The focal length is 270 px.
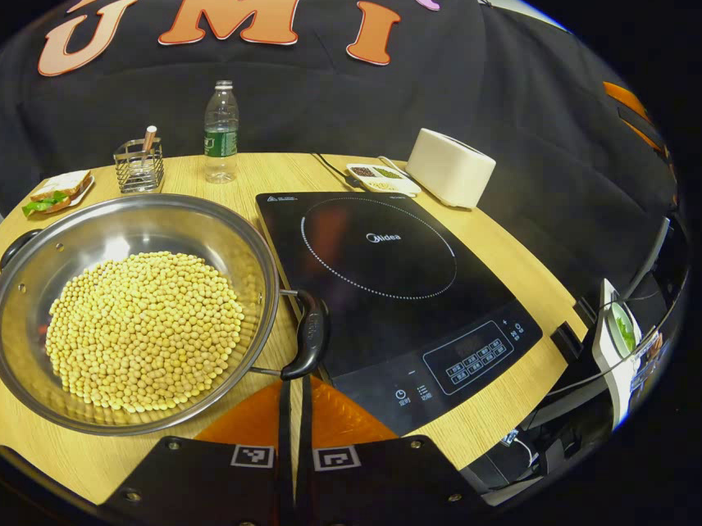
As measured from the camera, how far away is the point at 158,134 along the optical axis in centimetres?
48.4

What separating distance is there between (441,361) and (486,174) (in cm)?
51.1

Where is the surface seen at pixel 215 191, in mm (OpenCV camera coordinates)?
(-241, -150, 413)

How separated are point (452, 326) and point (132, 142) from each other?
1.925 ft

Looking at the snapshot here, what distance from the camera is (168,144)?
522mm

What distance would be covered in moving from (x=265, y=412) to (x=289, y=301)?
0.17 m

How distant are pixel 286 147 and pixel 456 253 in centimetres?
61.5

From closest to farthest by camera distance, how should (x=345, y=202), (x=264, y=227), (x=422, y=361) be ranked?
1. (x=422, y=361)
2. (x=264, y=227)
3. (x=345, y=202)

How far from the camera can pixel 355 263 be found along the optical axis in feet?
0.88

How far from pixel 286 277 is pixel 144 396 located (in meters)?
0.17

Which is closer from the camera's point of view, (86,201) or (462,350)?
(462,350)

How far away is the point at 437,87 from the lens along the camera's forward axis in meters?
0.65

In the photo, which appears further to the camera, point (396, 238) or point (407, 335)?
point (396, 238)

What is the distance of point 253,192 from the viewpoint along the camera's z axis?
1.433 feet

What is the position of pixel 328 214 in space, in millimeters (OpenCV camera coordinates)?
(-28, -71, 329)

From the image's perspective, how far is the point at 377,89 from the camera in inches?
25.19

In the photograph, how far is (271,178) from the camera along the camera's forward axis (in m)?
0.50

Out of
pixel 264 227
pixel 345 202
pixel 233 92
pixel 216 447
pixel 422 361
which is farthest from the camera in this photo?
pixel 233 92

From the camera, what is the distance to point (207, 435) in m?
0.07

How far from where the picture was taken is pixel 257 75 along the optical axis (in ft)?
1.61

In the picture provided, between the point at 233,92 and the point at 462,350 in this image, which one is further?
the point at 233,92

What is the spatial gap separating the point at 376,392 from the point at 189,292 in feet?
0.62

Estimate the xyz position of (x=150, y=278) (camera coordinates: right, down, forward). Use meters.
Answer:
(-0.196, 0.020, 0.204)
